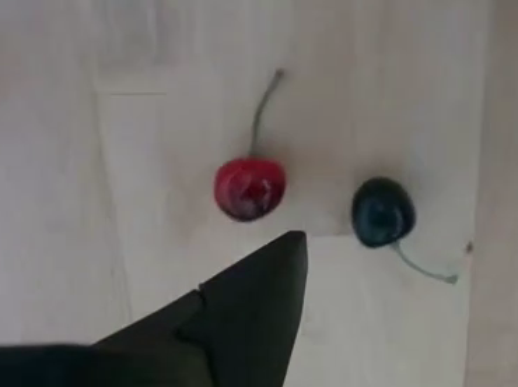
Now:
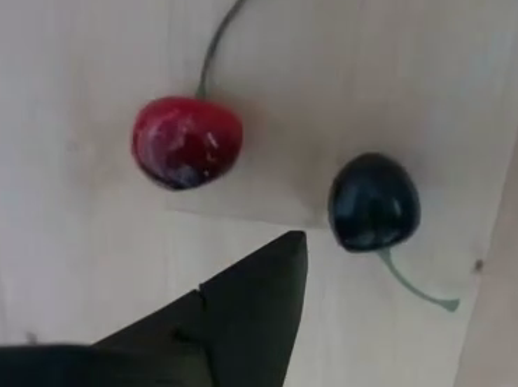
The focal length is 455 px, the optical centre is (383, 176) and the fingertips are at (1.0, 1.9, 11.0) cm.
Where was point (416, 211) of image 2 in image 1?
[413, 213]
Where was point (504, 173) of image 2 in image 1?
[475, 179]
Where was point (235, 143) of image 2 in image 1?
[282, 183]
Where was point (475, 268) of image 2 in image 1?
[466, 251]
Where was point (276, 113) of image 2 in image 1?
[306, 156]
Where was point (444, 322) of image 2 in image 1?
[448, 293]
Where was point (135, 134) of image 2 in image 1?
[215, 189]
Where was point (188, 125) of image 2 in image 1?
[248, 177]
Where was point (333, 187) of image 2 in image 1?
[353, 203]
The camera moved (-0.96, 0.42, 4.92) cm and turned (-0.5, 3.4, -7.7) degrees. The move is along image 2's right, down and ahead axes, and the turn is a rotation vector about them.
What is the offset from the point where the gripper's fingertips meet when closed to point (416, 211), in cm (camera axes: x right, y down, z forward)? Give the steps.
Same point in image 1: (413, 213)
Lens distortion: small
With the camera's turn undone = (413, 213) rotated by (0.5, -3.4, 7.7) degrees = (381, 211)
Disparity in x = 381 - 416 = -35 px
Pixels from centre = 381 - 383 = -2 px
Depth = (focal length × move right - pixels from centre × move ahead) / disparity = (455 × (-0.96) - (-2) × 4.92) / (-35) = (-436.8 - (-9.84)) / (-35) = -426.96 / (-35) = 12.2 cm
Right of the camera = (x - centre x) × depth / focal length = (416 - 383) × 12.2 / 455 = 0.9 cm
Down from the camera = (y - centre y) × depth / focal length = (211 - 176) × 12.2 / 455 = 0.9 cm
From the fingertips = (right, down, depth) - fingertips = (0.9, 0.9, 12.2) - (1.0, 1.9, 11.0) = (-0.1, -1.0, 1.2) cm
Between the fingers? maybe
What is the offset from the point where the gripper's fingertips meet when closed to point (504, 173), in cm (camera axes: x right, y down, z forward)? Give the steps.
Same point in image 1: (475, 179)
Lens distortion: small
With the camera's turn undone = (475, 179) rotated by (0.5, -3.4, 7.7) degrees = (446, 185)
Disparity in x = 446 - 504 = -58 px
Pixels from centre = 446 - 383 = 63 px
Depth = (focal length × move right - pixels from centre × move ahead) / disparity = (455 × (-0.96) - 63 × 4.92) / (-58) = (-436.8 - 309.96) / (-58) = -746.76 / (-58) = 12.9 cm
Right of the camera = (x - centre x) × depth / focal length = (504 - 383) × 12.9 / 455 = 3.4 cm
Down from the camera = (y - centre y) × depth / focal length = (173 - 176) × 12.9 / 455 = -0.1 cm
From the fingertips = (right, down, depth) - fingertips = (3.4, -0.1, 12.9) - (1.0, 1.9, 11.0) = (2.4, -2.0, 1.9) cm
Between the fingers? no
